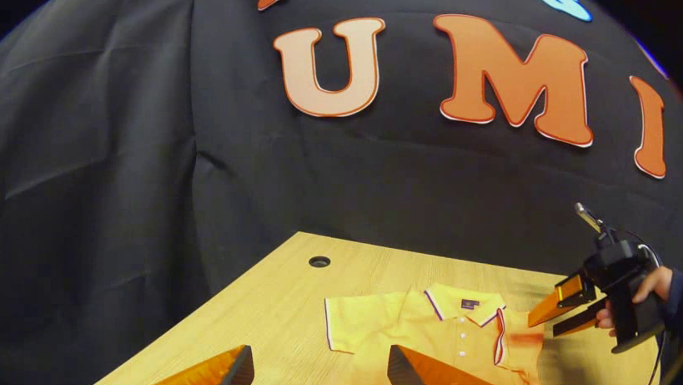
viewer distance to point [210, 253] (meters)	0.66
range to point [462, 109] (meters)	0.42
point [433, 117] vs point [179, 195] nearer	point [433, 117]
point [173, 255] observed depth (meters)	0.56
